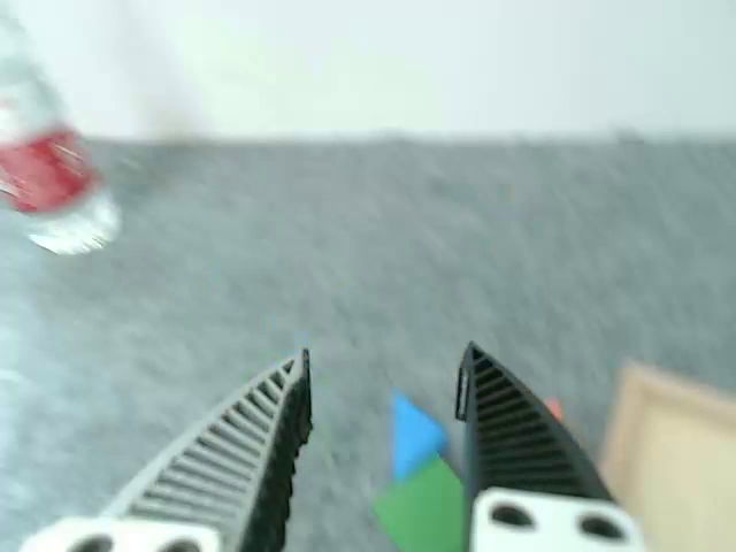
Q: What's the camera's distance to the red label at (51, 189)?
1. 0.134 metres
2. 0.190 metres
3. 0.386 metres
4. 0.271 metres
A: 3. 0.386 metres
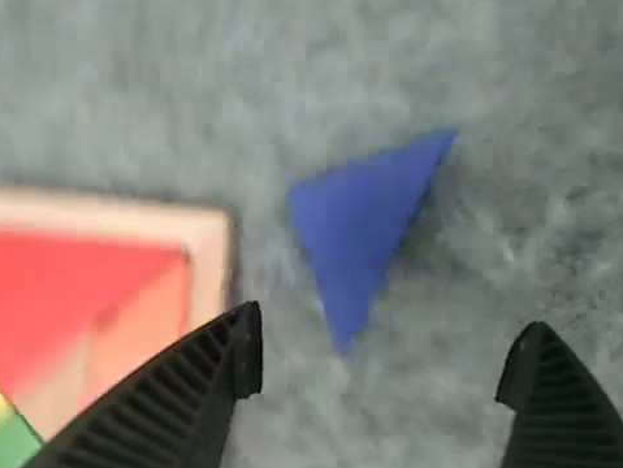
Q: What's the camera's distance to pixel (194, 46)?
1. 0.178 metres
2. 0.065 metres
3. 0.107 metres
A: 1. 0.178 metres
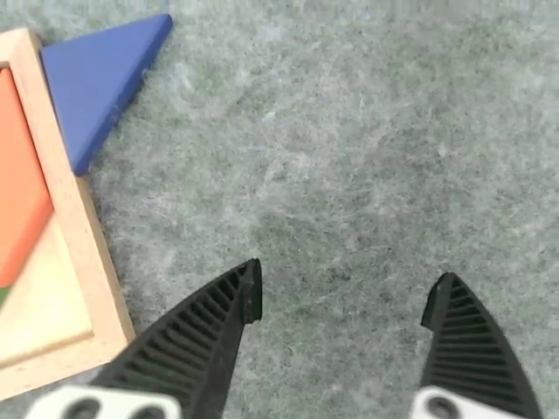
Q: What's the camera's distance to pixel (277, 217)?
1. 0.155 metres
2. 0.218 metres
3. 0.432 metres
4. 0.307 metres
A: 1. 0.155 metres
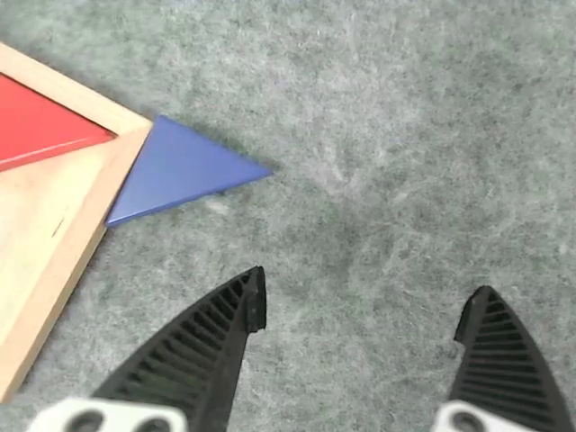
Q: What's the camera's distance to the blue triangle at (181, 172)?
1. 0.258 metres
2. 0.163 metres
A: 2. 0.163 metres
